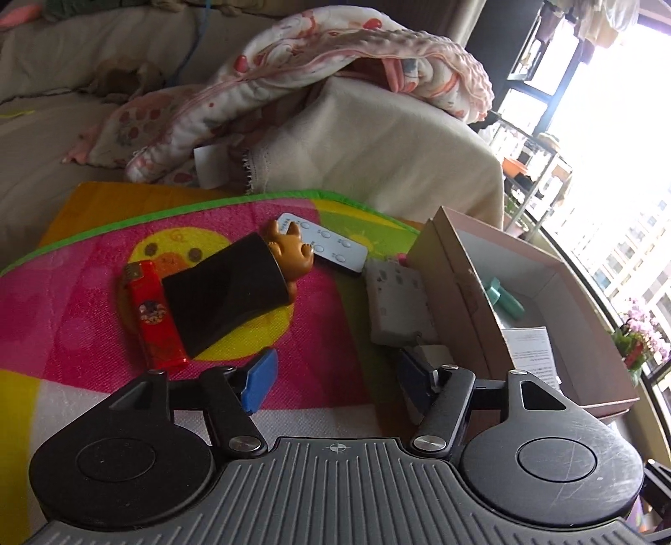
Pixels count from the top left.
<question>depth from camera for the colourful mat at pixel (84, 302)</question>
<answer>5.8 inches</answer>
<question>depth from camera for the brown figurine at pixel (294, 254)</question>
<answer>7.9 inches</answer>
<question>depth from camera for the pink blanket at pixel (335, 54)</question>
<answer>10.6 inches</answer>
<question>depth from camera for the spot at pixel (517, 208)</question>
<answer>75.1 inches</answer>
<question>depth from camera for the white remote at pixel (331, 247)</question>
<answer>10.5 inches</answer>
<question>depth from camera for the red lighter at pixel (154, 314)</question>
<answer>6.1 inches</answer>
